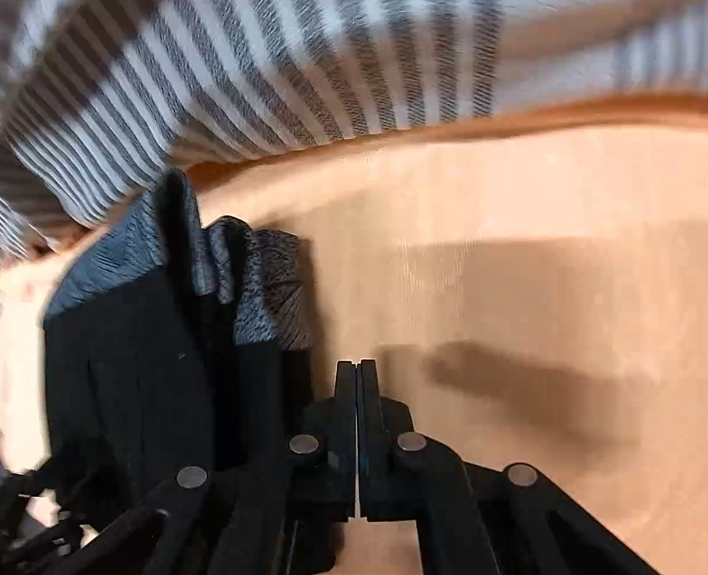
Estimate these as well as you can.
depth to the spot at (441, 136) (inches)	6.4
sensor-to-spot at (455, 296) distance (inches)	6.0
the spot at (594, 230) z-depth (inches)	5.2
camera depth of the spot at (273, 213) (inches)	7.7
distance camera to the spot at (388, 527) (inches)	5.7
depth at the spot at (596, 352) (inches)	4.9
